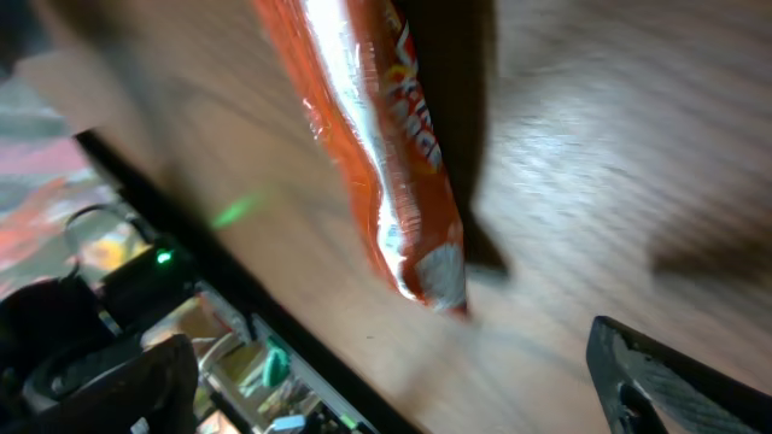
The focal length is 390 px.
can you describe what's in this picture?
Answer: a shiny orange-red snack wrapper lies on a brown wood-grain table between dark gripper fingers, with a blurry jumble of colourful stuff beyond the table's edge.
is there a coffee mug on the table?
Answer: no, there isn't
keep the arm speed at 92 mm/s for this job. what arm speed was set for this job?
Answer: the arm speed was set at 92 mm/s.
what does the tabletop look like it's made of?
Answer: wood or wood-look laminate
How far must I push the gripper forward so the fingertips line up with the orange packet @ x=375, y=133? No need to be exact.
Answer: 30 millimetres.
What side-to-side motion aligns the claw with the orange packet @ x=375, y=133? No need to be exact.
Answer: Left 2 millimetres.
